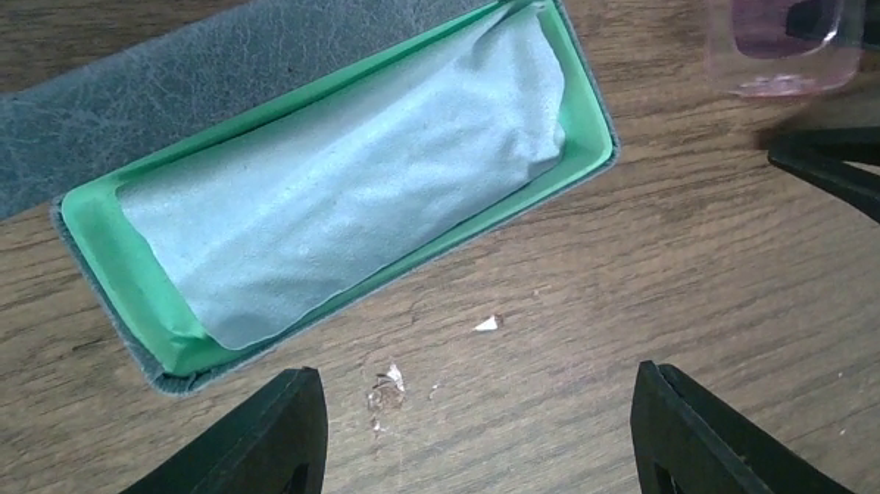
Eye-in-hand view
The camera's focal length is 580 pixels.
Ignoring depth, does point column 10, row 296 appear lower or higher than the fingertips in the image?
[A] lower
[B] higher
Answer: B
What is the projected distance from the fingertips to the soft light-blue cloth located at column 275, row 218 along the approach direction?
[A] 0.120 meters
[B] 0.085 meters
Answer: B
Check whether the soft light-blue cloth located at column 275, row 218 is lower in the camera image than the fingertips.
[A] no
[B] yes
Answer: A
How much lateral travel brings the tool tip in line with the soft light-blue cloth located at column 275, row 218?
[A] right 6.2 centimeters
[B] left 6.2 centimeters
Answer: B
